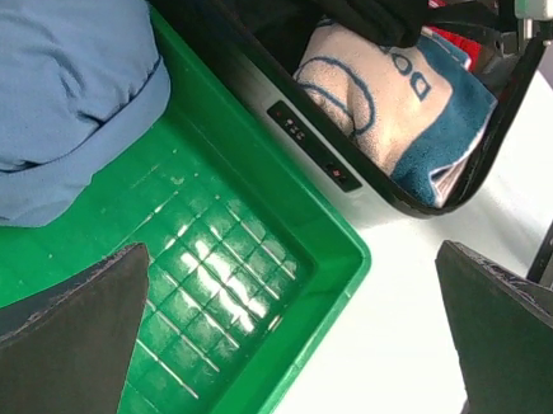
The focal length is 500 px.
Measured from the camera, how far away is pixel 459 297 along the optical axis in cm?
13.1

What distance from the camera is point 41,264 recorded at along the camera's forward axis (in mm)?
360

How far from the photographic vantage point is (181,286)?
0.41 meters

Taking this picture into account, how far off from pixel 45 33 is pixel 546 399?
0.32m

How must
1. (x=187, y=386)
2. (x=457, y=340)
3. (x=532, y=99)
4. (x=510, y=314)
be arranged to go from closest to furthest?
(x=510, y=314) → (x=457, y=340) → (x=187, y=386) → (x=532, y=99)

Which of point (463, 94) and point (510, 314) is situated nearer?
point (510, 314)

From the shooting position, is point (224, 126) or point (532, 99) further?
point (532, 99)

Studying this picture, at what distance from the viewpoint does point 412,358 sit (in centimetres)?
50.2

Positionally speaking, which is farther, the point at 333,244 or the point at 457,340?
the point at 333,244

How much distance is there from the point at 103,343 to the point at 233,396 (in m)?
0.29

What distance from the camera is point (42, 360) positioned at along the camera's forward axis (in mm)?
91

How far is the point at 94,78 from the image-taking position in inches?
12.19

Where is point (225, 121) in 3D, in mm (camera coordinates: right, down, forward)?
(-43, -71, 409)

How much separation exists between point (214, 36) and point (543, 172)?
546mm

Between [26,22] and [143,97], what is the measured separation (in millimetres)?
82

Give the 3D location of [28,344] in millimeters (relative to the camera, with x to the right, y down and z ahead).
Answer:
(-42, 23, 86)

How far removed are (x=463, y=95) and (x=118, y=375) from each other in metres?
0.43

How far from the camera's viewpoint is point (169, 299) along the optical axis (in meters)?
0.40

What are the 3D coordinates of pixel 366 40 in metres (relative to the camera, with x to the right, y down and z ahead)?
(0.076, -0.143, 0.416)

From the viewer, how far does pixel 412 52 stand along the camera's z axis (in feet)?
1.46

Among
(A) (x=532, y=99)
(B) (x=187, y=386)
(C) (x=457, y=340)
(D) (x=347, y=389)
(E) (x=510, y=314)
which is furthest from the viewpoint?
(A) (x=532, y=99)

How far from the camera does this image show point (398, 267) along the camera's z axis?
0.52 meters
